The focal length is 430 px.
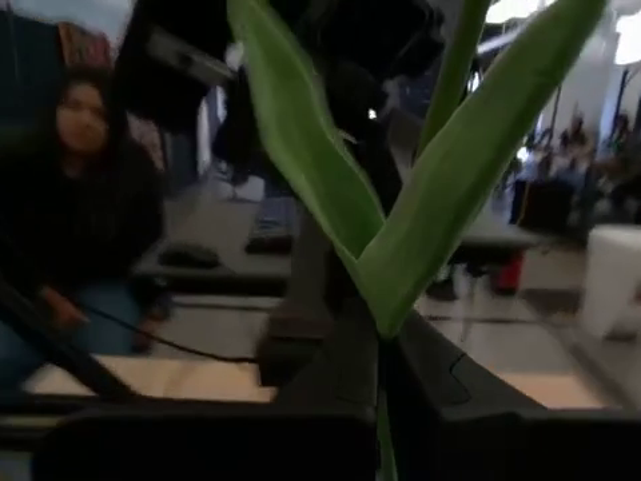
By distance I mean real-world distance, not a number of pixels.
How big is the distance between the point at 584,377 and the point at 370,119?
93.13 inches

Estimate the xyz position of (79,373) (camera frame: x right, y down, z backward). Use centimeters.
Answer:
(-24.3, 13.4, -44.3)

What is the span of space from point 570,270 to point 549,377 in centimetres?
336.2

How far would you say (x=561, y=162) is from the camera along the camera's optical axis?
14.280 feet

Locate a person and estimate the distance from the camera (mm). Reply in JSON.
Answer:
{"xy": [66, 229], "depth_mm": 1255}

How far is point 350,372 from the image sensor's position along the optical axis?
6.7cm

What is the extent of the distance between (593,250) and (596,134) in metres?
2.33

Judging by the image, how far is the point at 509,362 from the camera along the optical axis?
219.4 centimetres

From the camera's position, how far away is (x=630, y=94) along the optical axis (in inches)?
155.64

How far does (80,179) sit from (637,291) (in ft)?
8.92

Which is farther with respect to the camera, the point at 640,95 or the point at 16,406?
the point at 640,95

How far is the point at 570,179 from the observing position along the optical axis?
14.133 ft

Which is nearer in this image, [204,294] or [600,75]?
[204,294]

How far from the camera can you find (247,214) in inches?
48.48

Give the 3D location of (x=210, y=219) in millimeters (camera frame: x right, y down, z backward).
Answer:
(-293, -55, -1172)

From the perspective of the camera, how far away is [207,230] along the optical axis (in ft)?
3.51

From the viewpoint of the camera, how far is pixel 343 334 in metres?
0.08

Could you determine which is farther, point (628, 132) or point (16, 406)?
point (628, 132)
